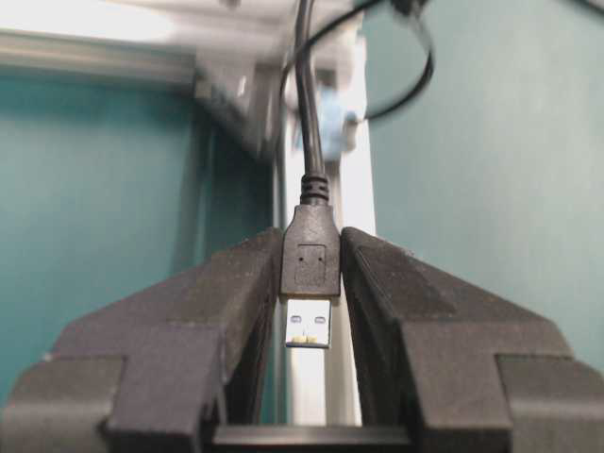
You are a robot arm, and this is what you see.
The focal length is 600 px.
> In this picture, how far from the camera is the point at (41,197), in centimetres?
19.9 cm
> whats closer to the camera the point at (520,329) or the point at (192,141)
The point at (520,329)
> Compare the point at (216,189) with the point at (543,352): which one is closer to the camera?
The point at (543,352)
